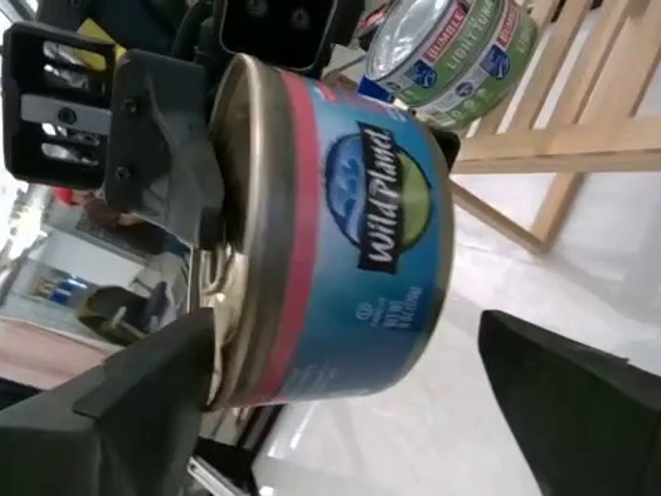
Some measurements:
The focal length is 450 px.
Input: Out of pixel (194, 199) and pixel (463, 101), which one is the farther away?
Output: Pixel (463, 101) is more distant.
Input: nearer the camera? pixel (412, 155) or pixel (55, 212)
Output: Pixel (412, 155) is the nearer one.
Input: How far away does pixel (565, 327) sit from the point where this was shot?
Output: Approximately 36.4 centimeters.
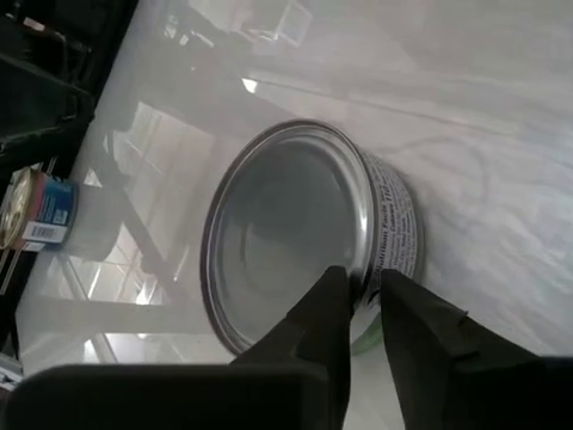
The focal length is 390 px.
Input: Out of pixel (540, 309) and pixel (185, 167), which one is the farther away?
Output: Pixel (185, 167) is more distant.
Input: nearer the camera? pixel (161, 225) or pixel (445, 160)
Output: Pixel (445, 160) is the nearer one.
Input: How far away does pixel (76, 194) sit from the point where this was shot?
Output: Approximately 42.9 centimeters.
